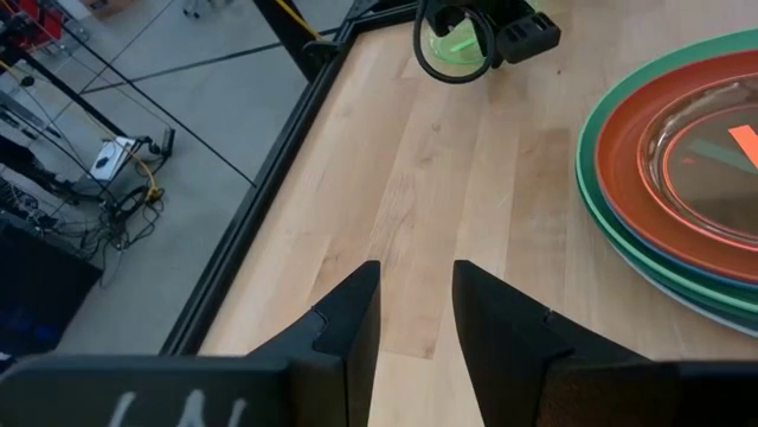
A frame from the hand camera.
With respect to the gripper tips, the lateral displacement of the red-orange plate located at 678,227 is 18 centimetres to the right.
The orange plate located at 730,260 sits 21 centimetres from the gripper's fingertips.
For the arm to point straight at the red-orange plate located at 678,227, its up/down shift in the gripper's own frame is 3 centimetres down.
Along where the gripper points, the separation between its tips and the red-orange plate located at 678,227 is 13 centimetres.
